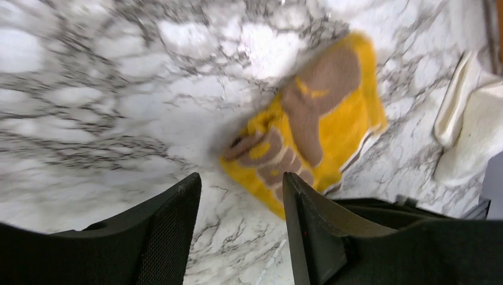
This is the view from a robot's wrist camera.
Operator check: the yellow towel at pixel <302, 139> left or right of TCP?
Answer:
Right
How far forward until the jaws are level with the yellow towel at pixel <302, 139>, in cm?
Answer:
6.0cm
